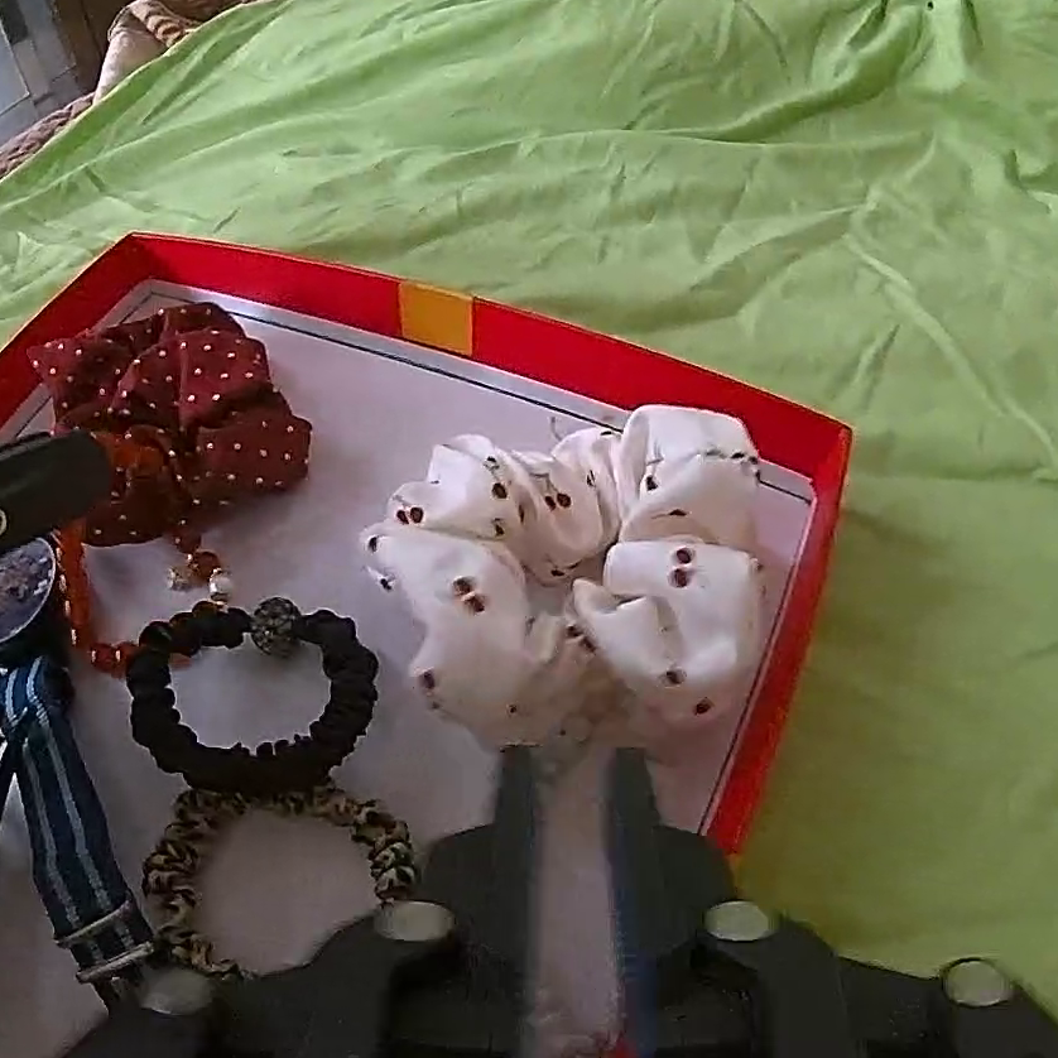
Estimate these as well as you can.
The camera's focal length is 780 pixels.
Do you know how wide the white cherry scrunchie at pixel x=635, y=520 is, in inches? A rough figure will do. 3
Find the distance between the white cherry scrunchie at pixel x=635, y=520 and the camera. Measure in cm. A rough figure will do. 16
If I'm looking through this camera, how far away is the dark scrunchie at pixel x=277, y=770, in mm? 148
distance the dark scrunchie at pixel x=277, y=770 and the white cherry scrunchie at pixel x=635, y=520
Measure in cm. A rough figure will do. 9
